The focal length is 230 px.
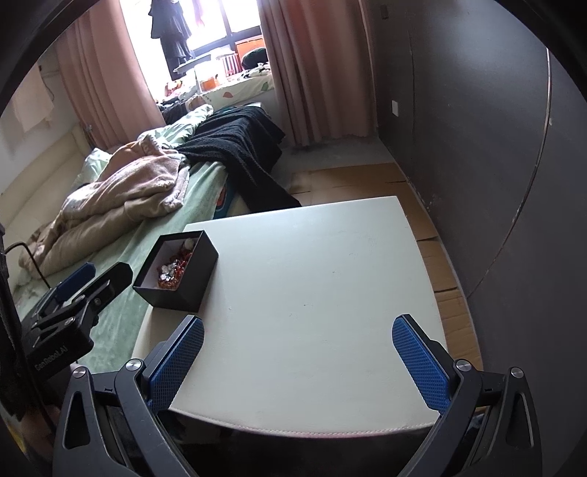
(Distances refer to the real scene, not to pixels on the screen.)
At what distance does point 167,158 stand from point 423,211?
1077 millimetres

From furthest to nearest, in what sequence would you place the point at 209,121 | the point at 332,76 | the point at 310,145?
1. the point at 310,145
2. the point at 332,76
3. the point at 209,121

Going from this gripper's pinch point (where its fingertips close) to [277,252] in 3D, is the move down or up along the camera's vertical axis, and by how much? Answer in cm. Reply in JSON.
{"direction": "up", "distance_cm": 3.6}

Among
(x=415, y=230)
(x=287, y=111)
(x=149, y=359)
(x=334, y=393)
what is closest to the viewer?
(x=149, y=359)

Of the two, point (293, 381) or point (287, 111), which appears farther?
point (287, 111)

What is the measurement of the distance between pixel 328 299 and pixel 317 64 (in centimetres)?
152.6

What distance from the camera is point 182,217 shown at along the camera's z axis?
505 mm

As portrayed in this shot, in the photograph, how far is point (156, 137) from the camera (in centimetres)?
104.9

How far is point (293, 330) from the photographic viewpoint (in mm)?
259

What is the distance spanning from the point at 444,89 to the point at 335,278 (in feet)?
2.561

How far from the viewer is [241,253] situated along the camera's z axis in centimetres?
36.5

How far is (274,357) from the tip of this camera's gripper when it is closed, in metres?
0.143

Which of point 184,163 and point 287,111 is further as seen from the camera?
point 287,111

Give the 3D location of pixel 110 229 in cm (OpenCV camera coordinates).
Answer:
(-52.9, -6.5, 48.3)

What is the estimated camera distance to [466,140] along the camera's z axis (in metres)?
0.488

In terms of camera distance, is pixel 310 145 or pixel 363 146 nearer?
pixel 363 146

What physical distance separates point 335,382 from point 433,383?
170 mm

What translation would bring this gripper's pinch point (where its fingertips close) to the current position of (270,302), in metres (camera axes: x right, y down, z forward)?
(-0.035, 0.030, 0.164)

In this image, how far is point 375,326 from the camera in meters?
0.239

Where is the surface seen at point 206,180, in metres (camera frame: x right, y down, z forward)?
(-0.275, -0.217, 0.626)

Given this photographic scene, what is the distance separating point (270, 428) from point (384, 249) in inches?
10.66

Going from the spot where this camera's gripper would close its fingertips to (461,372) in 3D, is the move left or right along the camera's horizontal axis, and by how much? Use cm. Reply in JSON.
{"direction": "right", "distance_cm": 5.7}

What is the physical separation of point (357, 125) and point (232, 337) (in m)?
1.640

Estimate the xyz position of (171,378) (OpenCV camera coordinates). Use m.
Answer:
(-0.049, 0.050, 0.069)

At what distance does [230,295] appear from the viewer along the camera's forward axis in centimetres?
31.2

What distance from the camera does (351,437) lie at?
0.522 ft

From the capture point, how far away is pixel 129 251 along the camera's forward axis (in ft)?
1.462
